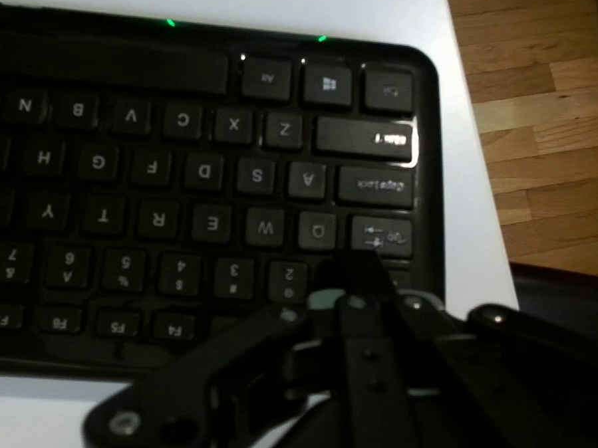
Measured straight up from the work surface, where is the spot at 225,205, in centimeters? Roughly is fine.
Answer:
It's 2 centimeters up.
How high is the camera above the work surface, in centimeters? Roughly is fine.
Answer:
The camera is at 19 centimeters.
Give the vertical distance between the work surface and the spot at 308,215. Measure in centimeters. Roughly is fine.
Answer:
It's 2 centimeters up.
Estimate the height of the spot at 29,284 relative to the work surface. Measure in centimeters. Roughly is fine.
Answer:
Its height is 2 centimeters.
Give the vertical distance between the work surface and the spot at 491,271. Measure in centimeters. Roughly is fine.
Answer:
Its height is 0 centimeters.
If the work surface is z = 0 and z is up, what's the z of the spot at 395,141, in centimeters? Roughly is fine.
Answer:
It's 2 centimeters up.
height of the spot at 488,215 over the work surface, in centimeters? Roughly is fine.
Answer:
It's 0 centimeters up.
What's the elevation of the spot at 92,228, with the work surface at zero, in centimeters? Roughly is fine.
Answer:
Its height is 2 centimeters.
